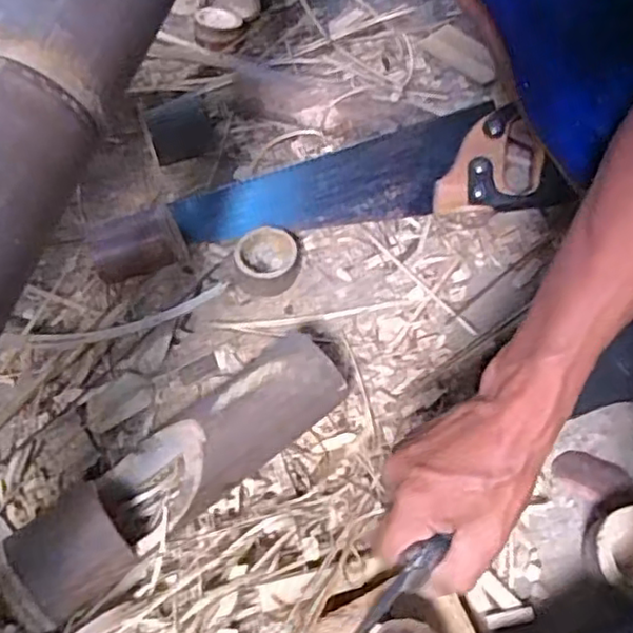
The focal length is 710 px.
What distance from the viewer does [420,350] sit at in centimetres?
66.2

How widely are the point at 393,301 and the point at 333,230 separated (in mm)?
103

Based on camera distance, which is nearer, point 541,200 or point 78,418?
point 78,418

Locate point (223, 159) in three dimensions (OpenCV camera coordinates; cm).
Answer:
(-10.6, -17.9, 80.3)

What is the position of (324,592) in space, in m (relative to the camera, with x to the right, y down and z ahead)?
(0.007, 0.215, 0.551)

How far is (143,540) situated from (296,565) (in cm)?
12.4

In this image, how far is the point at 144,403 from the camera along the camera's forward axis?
0.648 metres

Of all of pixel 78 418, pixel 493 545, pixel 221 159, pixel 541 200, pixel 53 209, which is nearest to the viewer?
pixel 53 209

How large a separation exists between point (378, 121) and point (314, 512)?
40.7cm

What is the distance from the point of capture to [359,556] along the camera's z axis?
1.862 feet

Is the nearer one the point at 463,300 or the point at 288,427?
the point at 288,427

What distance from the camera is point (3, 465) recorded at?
0.620 m

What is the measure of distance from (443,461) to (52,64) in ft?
0.993

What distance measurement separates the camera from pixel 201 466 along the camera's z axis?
0.561 metres

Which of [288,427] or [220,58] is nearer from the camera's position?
[288,427]

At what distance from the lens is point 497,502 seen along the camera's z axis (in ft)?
1.338

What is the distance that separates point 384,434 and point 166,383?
0.208 metres

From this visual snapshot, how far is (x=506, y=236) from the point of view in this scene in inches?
28.14

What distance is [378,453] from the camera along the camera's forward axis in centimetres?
61.9

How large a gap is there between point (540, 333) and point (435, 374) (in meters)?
0.236

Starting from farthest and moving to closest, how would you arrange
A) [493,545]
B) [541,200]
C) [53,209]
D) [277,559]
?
[541,200] > [277,559] > [493,545] > [53,209]

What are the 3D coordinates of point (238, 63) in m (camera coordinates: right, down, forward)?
(-0.093, -0.300, 0.835)

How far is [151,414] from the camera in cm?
64.7
